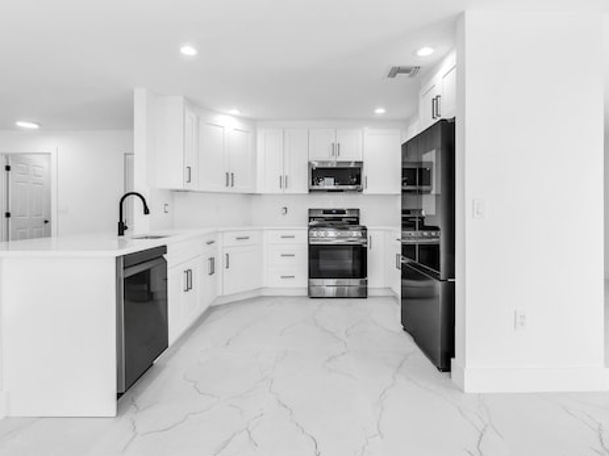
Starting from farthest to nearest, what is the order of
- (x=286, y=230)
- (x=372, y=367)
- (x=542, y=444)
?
(x=286, y=230) > (x=372, y=367) > (x=542, y=444)

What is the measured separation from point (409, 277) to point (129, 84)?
2.97 metres

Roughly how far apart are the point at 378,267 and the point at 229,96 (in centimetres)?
252

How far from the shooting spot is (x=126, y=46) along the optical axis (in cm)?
266

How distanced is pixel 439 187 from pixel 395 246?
213 centimetres

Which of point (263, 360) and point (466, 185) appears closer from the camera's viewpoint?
point (466, 185)

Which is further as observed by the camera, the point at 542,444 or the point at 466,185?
the point at 466,185

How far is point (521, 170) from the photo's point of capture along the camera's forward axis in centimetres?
225

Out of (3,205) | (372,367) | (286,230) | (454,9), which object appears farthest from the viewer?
(3,205)

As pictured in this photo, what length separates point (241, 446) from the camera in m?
1.76

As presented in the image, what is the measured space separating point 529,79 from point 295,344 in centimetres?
237

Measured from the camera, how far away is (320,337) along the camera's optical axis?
325cm

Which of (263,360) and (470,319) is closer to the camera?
(470,319)

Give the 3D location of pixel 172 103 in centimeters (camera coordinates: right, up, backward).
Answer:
(-130, 124, -386)

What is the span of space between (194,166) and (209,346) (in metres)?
1.95

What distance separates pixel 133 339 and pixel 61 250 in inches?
24.1

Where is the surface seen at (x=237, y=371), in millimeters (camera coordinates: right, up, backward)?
(-434, -925, -2572)

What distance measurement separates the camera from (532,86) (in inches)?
88.0

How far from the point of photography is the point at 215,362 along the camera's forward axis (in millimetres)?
2730

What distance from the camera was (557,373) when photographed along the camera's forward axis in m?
2.27

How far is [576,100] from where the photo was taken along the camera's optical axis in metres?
2.24

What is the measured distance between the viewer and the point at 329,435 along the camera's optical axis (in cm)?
184

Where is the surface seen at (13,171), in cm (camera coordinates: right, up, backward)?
(-423, 83, -570)
